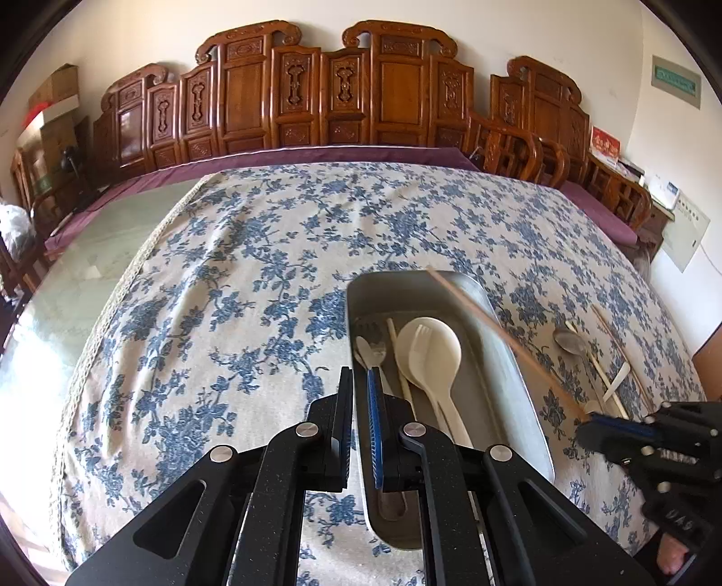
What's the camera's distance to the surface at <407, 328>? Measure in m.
Approximately 0.228 m.

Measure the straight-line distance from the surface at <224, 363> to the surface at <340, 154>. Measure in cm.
Around 97.6 cm, point to point.

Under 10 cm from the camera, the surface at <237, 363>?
No.

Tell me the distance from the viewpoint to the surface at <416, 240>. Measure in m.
That's 0.365 m.

